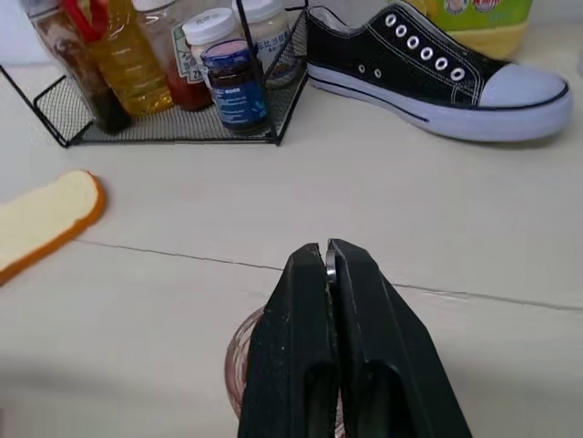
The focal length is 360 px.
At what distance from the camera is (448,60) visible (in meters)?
0.308

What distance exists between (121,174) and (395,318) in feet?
1.277

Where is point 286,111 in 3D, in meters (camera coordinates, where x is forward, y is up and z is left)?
(0.402, 0.120, 0.002)

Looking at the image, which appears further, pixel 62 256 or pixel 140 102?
pixel 140 102

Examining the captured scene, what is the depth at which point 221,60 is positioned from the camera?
1.107ft

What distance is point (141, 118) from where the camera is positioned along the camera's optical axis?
1.535ft

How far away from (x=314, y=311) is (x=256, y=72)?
32.0 cm

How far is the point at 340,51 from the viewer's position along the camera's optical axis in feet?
1.243

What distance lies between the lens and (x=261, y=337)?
2.65 inches

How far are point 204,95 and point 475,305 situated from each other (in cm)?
36.8

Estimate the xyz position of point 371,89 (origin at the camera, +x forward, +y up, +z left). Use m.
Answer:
(0.371, 0.133, -0.086)

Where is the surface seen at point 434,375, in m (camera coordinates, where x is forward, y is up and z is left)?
(0.058, -0.026, -0.024)

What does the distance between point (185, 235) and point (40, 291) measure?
0.130 m

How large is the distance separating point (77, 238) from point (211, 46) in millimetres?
231

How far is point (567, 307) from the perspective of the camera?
21.0 centimetres

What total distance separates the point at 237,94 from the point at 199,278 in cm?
18.9

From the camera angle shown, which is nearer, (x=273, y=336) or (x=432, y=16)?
(x=273, y=336)

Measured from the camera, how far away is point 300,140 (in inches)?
14.57

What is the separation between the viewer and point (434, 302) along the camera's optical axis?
0.748 feet

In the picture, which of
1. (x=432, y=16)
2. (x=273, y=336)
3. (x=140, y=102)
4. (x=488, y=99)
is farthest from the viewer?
(x=140, y=102)

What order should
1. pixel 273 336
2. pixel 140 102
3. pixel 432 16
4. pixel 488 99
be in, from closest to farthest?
pixel 273 336 < pixel 488 99 < pixel 432 16 < pixel 140 102

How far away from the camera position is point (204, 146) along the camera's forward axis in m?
0.397

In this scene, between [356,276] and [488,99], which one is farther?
[488,99]
